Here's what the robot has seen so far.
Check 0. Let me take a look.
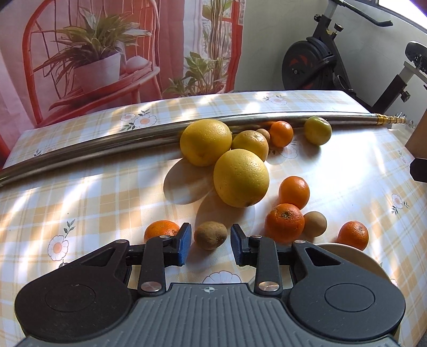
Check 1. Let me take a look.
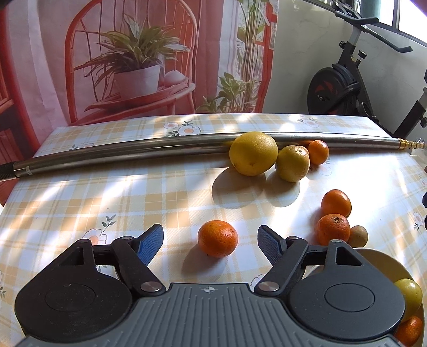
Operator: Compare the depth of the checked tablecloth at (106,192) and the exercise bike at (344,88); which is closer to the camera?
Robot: the checked tablecloth
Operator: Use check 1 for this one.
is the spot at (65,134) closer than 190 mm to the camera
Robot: nope
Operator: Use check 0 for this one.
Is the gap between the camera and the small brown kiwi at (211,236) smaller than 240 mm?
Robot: yep
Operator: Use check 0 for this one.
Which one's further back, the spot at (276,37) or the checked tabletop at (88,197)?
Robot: the spot at (276,37)
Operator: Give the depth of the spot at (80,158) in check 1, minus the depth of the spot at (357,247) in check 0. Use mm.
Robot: 85 mm
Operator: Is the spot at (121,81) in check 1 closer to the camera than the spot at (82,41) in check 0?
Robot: nope
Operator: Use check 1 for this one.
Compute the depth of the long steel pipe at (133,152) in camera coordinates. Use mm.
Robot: 248 mm
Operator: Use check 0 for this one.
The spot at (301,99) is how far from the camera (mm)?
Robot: 387 mm
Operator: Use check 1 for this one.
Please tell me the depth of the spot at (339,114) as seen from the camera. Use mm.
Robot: 956 mm
